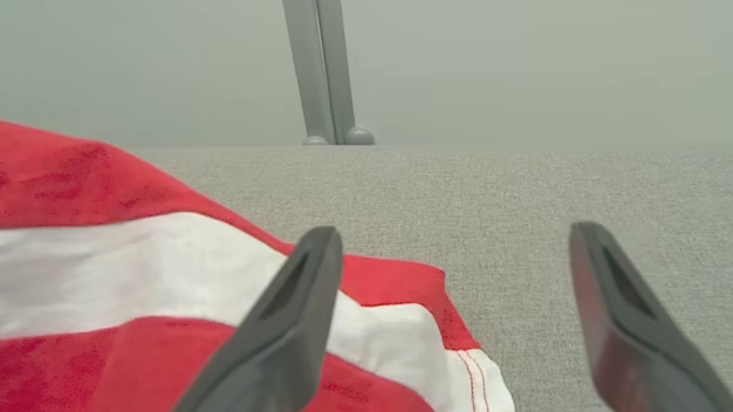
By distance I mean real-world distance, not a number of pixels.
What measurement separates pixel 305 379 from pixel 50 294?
14.5 centimetres

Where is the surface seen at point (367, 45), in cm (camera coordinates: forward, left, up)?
(73.6, -0.3, 20.5)

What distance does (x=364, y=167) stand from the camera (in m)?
0.42

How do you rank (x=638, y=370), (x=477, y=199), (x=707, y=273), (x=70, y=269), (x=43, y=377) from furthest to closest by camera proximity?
(x=477, y=199)
(x=707, y=273)
(x=70, y=269)
(x=43, y=377)
(x=638, y=370)

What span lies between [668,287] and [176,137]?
692 millimetres

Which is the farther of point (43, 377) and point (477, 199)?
point (477, 199)

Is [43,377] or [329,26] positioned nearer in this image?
[43,377]

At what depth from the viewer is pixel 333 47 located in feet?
2.43

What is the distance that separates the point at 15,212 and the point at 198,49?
59.0 centimetres

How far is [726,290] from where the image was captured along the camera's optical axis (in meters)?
0.27

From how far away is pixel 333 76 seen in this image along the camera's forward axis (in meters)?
0.76

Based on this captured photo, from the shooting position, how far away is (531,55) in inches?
27.90

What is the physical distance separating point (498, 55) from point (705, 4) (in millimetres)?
255

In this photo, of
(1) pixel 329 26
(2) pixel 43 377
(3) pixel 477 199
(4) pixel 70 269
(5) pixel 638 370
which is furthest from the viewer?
(1) pixel 329 26

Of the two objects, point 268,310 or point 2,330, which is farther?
point 2,330

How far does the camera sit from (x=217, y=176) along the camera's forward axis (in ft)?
1.43

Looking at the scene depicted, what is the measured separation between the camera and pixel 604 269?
0.09 metres

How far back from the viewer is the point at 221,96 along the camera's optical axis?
2.568 feet

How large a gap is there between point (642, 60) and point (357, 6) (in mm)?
363

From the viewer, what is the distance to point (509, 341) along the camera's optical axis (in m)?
0.26

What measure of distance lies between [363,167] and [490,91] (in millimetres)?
377

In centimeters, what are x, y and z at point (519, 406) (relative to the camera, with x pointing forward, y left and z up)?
(22.9, -6.2, -8.1)

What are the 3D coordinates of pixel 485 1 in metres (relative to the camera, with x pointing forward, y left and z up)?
(0.683, -0.145, 0.248)
